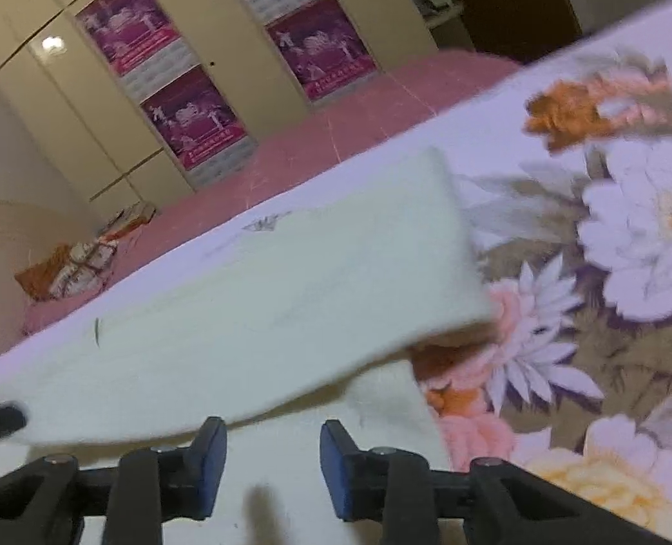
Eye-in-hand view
<question>For this image, determine the depth of the point at <71, 96>. [feet]</question>
<answer>6.9</answer>
<question>What's the camera depth reading for the point at <325, 80> (feet)?</question>
<answer>7.4</answer>
<question>How far from the camera would you say the point at <370, 137> is (feet)?</question>
<answer>4.1</answer>
<question>For the log: distance between the point at <120, 249> and the point at <330, 164> (feet)?</question>
<answer>3.7</answer>
<question>So how far is the point at <325, 80> from the point at <59, 129> (feet)?</question>
<answer>4.6</answer>
<question>Order the point at <0, 105> and the point at <330, 164> by distance to the camera: which is closest?</question>
<answer>point at <330, 164></answer>
<question>Could you estimate how far the point at <120, 249> is from the camera (feet)?</question>
<answer>6.2</answer>
